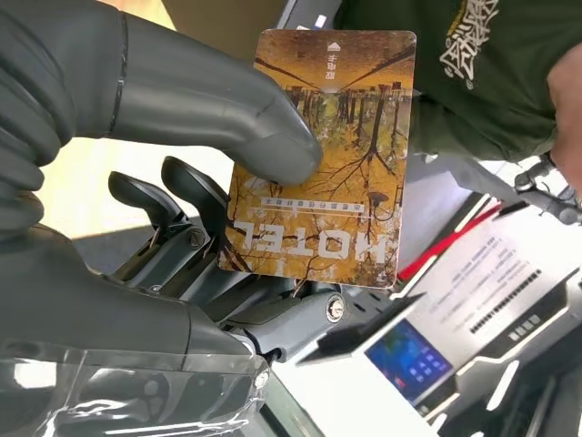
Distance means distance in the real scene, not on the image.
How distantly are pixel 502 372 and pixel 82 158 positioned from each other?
8516 mm

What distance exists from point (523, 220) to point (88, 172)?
7.887 m

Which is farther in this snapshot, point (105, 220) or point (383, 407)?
point (383, 407)

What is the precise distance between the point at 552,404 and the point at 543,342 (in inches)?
68.03

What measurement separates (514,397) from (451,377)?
138.3cm

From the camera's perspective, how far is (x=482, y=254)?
747.9 cm

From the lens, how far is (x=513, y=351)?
23.698 ft

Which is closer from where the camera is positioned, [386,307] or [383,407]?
[386,307]

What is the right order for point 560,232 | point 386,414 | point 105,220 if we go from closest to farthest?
point 105,220
point 386,414
point 560,232

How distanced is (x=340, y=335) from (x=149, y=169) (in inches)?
40.34

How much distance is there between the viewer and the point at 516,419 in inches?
231.17

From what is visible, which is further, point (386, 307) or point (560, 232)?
point (560, 232)

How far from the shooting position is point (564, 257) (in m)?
6.635

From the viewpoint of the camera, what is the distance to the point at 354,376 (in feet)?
11.704

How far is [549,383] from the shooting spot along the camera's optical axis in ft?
20.151

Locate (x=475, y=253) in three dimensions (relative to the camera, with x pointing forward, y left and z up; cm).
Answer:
(756.4, -365.2, -69.5)

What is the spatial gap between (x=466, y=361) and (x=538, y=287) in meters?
2.186

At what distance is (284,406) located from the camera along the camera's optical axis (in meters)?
3.307

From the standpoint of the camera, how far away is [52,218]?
47.8 centimetres

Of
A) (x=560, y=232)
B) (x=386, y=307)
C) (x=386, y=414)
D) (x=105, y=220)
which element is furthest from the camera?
(x=560, y=232)

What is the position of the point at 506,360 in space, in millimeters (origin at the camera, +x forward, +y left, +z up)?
(7252, -4155, -2723)

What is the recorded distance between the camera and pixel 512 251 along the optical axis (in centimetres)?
715.4

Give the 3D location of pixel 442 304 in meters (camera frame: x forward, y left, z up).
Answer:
(8.099, -3.206, -1.819)
